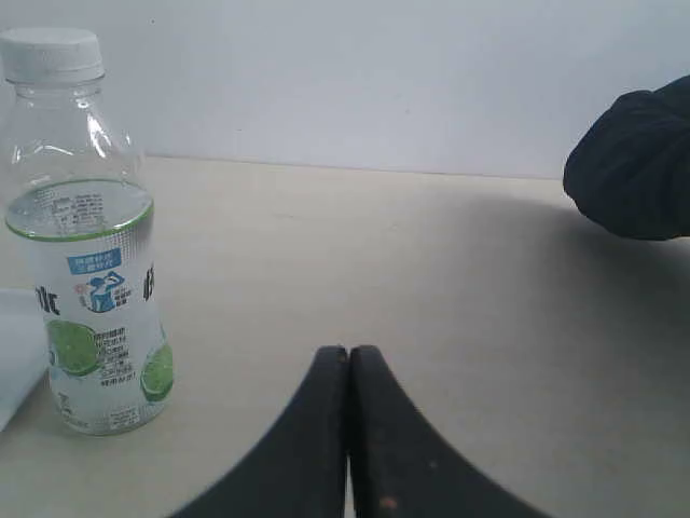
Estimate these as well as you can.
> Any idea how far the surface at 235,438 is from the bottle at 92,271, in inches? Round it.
6 inches
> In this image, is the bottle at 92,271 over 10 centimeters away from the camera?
yep
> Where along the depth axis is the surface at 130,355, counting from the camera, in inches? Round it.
12 inches
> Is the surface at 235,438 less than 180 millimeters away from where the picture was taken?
nope
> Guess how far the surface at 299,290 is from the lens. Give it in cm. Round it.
47 centimeters
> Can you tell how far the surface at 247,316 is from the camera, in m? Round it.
0.44 meters
